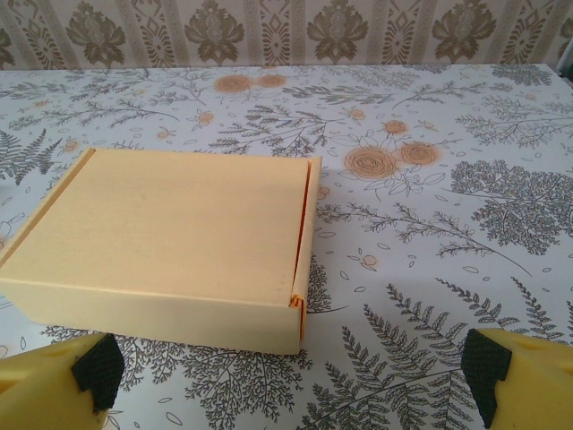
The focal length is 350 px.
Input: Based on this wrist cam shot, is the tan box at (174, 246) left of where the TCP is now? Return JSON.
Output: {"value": true}
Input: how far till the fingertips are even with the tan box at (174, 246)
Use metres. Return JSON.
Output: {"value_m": 0.078}
